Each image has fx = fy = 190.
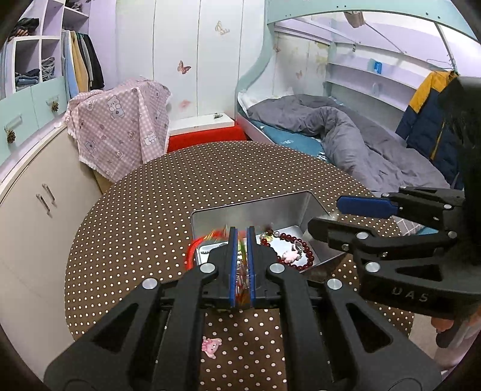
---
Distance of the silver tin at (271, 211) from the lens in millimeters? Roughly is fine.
218mm.
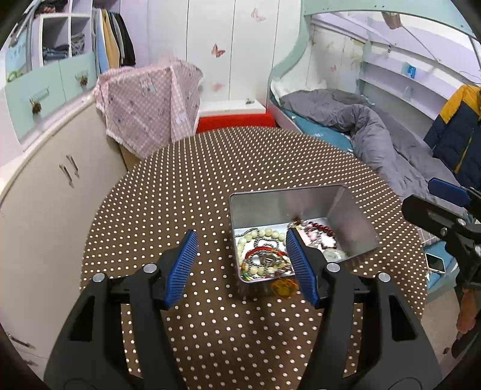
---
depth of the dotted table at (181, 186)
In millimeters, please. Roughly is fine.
289mm.
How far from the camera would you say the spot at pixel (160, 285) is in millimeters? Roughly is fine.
66mm.
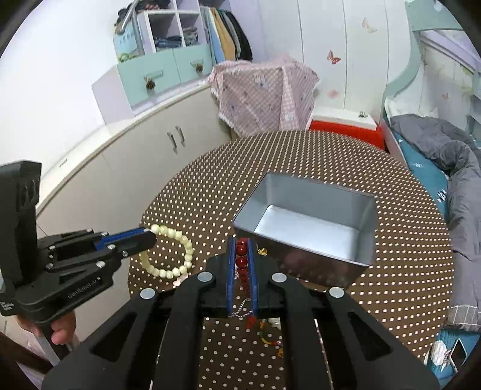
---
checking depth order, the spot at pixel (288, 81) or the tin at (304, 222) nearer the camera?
The tin at (304, 222).
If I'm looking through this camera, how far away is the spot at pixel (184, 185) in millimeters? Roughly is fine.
356mm.
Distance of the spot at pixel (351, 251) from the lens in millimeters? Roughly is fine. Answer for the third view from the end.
93mm.
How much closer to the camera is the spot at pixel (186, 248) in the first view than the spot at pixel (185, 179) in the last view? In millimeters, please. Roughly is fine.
149mm.
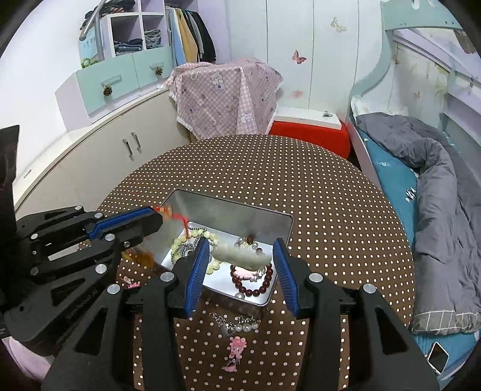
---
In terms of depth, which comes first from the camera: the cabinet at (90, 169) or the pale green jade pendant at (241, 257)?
The pale green jade pendant.
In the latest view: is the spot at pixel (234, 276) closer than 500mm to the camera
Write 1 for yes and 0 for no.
1
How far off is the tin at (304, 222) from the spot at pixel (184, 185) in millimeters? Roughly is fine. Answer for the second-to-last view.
235mm.
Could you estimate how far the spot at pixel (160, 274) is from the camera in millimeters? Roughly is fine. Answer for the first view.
189mm.
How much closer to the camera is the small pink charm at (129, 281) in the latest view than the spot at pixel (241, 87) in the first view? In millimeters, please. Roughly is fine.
1415mm.
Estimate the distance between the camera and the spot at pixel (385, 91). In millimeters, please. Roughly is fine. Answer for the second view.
1309mm.
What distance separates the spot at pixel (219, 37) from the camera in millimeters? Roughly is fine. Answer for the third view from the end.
1216mm.
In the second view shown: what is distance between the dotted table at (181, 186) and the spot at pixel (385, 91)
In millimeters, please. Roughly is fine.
2135mm.
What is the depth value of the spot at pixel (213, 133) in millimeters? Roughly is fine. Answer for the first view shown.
1453mm.
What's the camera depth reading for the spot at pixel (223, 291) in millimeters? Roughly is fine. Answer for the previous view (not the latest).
70mm.
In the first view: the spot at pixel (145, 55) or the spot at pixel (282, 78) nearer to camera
The spot at pixel (145, 55).
